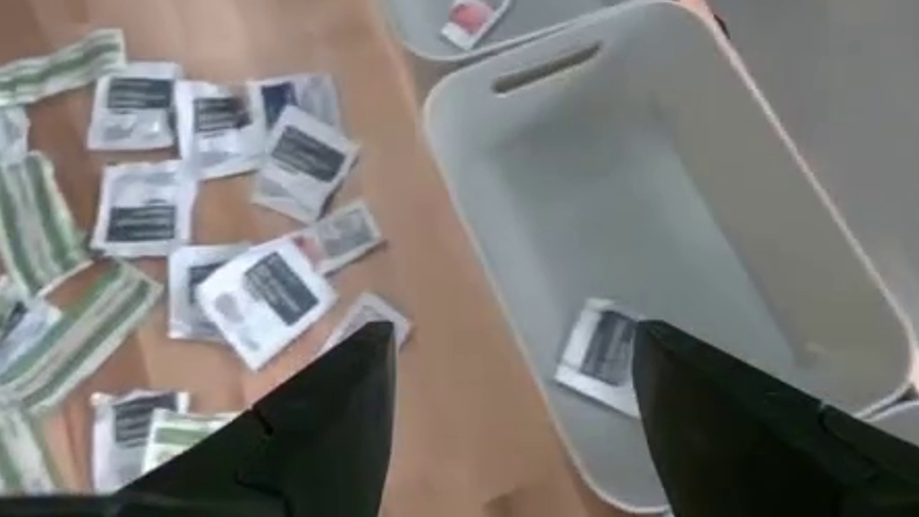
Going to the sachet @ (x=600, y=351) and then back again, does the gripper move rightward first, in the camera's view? yes
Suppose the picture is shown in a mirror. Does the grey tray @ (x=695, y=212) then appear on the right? no
